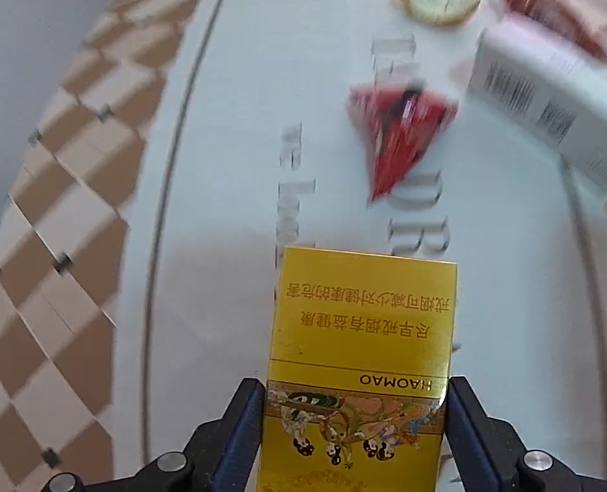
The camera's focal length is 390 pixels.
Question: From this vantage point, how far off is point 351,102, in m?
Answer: Approx. 0.204 meters.

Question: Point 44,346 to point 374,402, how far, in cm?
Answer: Approx. 18.8 centimeters.

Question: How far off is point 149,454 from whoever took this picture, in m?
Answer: Approx. 0.151 meters.

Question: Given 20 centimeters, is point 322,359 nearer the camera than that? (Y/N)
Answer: Y.

